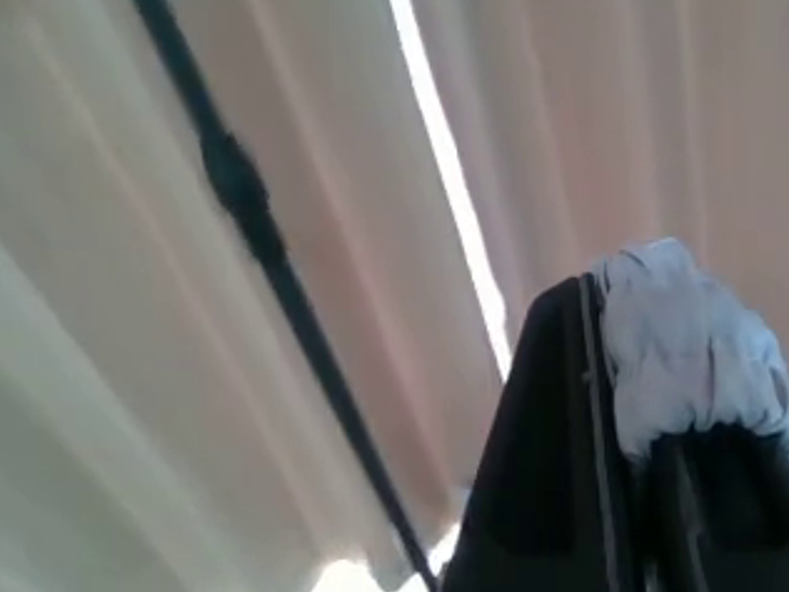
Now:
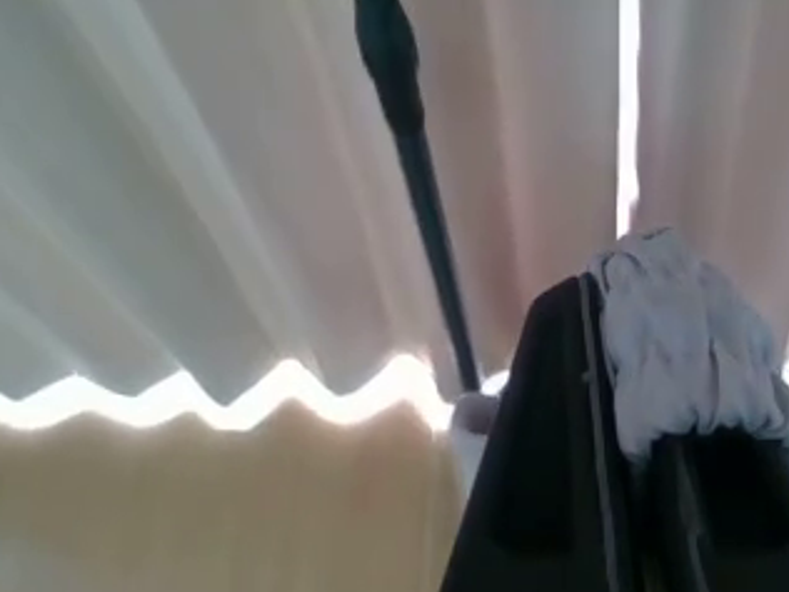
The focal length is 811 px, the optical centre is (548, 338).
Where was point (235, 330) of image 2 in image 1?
[154, 588]
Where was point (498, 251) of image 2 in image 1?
[396, 415]
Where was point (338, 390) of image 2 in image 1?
out of view
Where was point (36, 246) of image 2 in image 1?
out of view
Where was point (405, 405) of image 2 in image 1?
out of view
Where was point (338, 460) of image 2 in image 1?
out of view
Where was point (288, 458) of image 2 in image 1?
out of view
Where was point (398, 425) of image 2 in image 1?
out of view
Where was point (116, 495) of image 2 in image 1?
out of view
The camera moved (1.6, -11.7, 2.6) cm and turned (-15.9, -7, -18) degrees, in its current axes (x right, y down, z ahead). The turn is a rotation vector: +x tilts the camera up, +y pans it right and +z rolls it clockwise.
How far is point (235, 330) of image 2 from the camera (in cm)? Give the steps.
In image 1: (154, 588)
Lens distortion: small
Corrected for the turn = (154, 588) rotated by (15.9, 7, 18) degrees = (258, 245)
Parallax in y = 245 - 330 = -85 px
Pixels from centre = 245 - 338 = -93 px
Depth = (focal length * move down - pixels from centre * move ahead) / parallax = (811 * (-11.7) - (-93) * 2.6) / (-85) = (-9488.7 - (-241.8)) / (-85) = -9246.9 / (-85) = 108.8 cm
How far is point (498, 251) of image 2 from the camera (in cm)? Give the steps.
In image 1: (396, 415)
Lens distortion: small
Corrected for the turn = (396, 415) rotated by (15.9, 7, 18) degrees = (513, 156)
Parallax in y = 156 - 251 = -95 px
Pixels from centre = 156 - 338 = -182 px
Depth = (focal length * move down - pixels from centre * move ahead) / parallax = (811 * (-11.7) - (-182) * 2.6) / (-95) = (-9488.7 - (-473.2)) / (-95) = -9015.5 / (-95) = 94.9 cm
